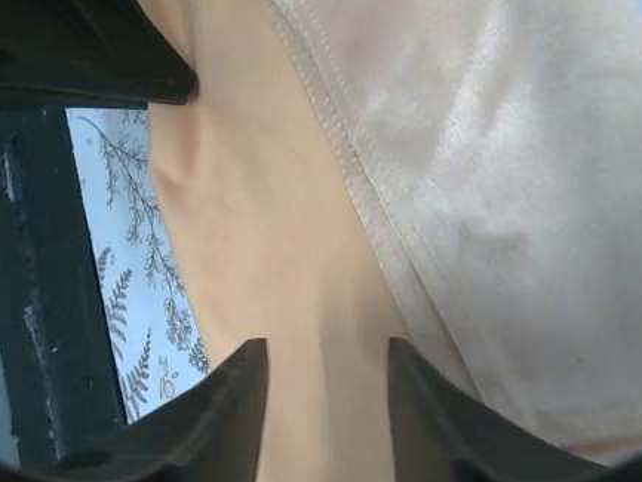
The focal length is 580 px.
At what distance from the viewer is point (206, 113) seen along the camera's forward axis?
0.728 ft

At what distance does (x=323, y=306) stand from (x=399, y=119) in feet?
0.212

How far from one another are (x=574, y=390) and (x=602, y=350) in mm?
13

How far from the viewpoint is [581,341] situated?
14.1 centimetres

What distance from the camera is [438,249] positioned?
0.156 meters

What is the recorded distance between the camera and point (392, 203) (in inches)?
6.40

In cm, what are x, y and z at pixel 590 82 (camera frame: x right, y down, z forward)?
(6.1, -3.6, 13.2)

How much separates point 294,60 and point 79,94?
7.1 centimetres

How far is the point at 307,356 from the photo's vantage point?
0.194 metres

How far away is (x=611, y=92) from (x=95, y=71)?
0.475 feet

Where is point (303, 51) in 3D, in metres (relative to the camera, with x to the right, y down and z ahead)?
(-0.005, -0.058, 0.184)

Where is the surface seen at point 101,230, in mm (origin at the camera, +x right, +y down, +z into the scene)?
(-104, -5, 278)

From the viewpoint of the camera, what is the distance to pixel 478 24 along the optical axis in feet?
0.488

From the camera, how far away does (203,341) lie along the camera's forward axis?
0.733 feet

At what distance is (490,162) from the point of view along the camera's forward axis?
0.148 metres

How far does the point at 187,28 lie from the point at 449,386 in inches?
6.86

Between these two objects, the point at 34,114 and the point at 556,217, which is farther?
the point at 34,114

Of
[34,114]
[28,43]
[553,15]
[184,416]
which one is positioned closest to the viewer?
[184,416]

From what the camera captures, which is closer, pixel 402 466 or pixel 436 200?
pixel 402 466

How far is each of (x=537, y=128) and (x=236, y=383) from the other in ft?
0.303

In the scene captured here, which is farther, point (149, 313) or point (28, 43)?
point (149, 313)

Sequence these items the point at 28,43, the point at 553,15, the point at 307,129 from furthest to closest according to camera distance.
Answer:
the point at 307,129 → the point at 28,43 → the point at 553,15

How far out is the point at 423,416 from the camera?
0.300ft
